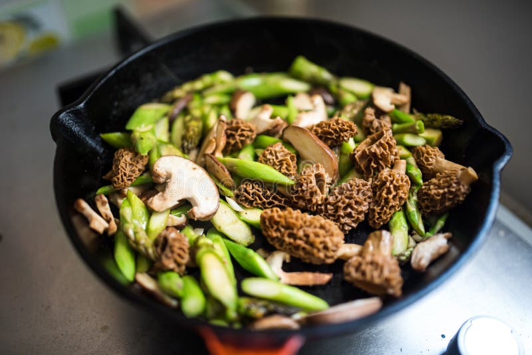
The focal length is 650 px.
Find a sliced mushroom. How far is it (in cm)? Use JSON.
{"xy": [344, 312], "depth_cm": 35.6}
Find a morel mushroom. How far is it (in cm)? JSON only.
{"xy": [388, 193], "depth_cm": 40.8}
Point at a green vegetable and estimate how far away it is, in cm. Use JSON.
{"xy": [282, 294], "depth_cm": 36.6}
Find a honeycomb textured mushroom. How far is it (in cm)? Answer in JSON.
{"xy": [302, 235], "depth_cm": 38.8}
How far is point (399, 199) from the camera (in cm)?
40.9
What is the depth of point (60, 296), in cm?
44.0
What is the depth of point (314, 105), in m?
0.480
